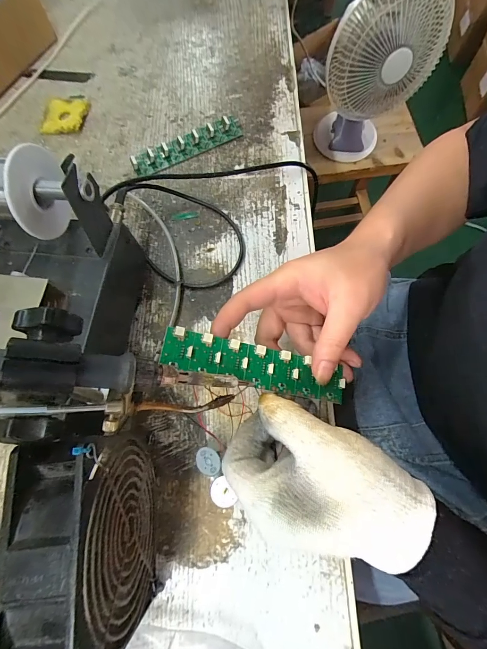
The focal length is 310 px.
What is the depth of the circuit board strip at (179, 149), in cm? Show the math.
Edges: (133, 169), (239, 122)
Actual size ≈ 14.1 cm
Size in the image = √((239 - 133)² + (169 - 122)²) = 116 px
Depth = focal length × actual size / size in the image = 310 × 14.1 / 116 = 37.7 cm
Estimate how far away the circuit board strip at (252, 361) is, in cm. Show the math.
Edges: (162, 344), (345, 386)
Actual size ≈ 13.5 cm
Size in the image = √((345 - 162)² + (386 - 344)²) = 188 px
Depth = focal length × actual size / size in the image = 310 × 13.5 / 188 = 22.3 cm
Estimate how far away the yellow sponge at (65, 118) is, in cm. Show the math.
Edges: (43, 115), (87, 115)
Actual size ≈ 5.8 cm
Size in the image = 87 - 43 = 44 px
Depth = focal length × actual size / size in the image = 310 × 5.8 / 44 = 40.9 cm
